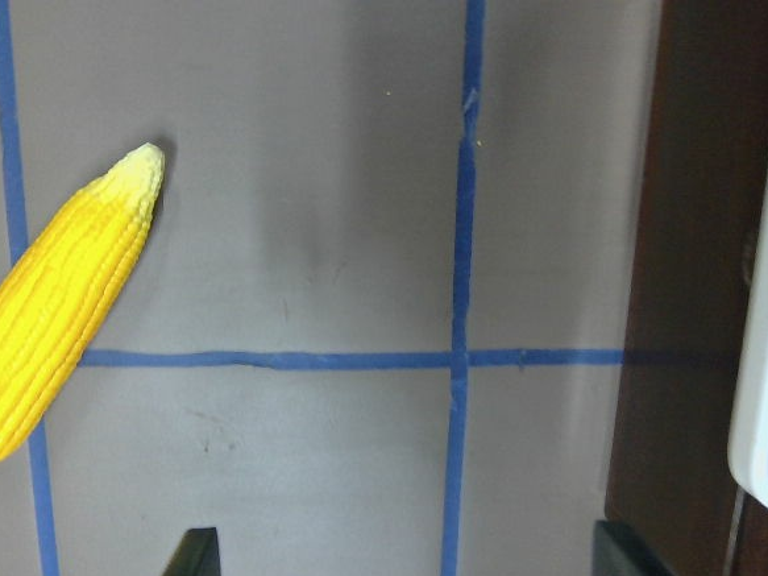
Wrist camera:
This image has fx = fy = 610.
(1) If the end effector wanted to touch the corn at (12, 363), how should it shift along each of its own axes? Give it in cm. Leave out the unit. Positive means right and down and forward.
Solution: -17.2, -2.3, 12.7
